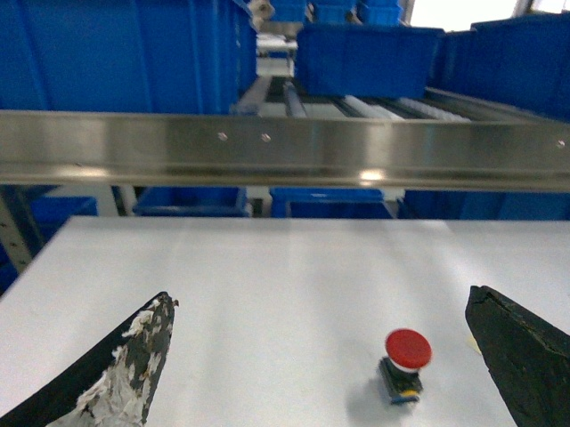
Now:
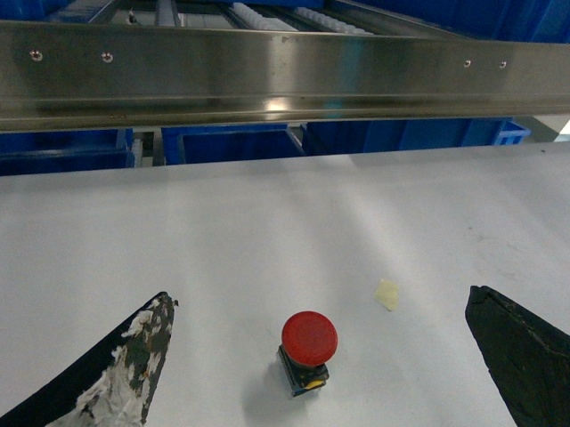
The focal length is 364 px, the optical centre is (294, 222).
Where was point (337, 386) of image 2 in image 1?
[429, 409]
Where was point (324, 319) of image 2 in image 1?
[421, 337]
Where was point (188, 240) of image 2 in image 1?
[305, 277]
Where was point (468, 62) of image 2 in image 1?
[562, 143]
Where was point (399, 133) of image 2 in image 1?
[497, 208]
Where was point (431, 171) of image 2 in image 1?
[528, 239]
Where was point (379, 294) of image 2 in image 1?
[471, 340]
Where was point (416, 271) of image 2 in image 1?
hidden
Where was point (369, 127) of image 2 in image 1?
[465, 200]
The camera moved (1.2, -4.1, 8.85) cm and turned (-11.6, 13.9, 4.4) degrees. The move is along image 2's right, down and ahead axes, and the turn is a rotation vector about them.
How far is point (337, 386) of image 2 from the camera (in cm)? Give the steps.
Match in image 1: (429, 409)
Lens distortion: small
Without the rotation = (429, 409) rotated by (11.6, -13.9, -4.4) degrees = (338, 310)
Disparity in y = 310 − 386 = -76 px
Pixels from centre = 310 − 222 = 88 px
Depth = (focal length × move down − pixels from centre × move ahead) ÷ disparity = (364 × (-4.1) − 88 × 8.85) ÷ (-76) = (-1492.4 − 778.8) ÷ (-76) = -2271.2 ÷ (-76) = 29.9 cm
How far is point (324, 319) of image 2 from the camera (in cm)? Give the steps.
Match in image 1: (421, 337)
Lens distortion: small
Without the rotation = (421, 337) rotated by (11.6, -13.9, -4.4) degrees = (330, 250)
Disparity in y = 250 − 319 = -69 px
Pixels from centre = 250 − 222 = 28 px
Depth = (focal length × move down − pixels from centre × move ahead) ÷ disparity = (364 × (-4.1) − 28 × 8.85) ÷ (-69) = (-1492.4 − 247.8) ÷ (-69) = -1740.2 ÷ (-69) = 25.2 cm
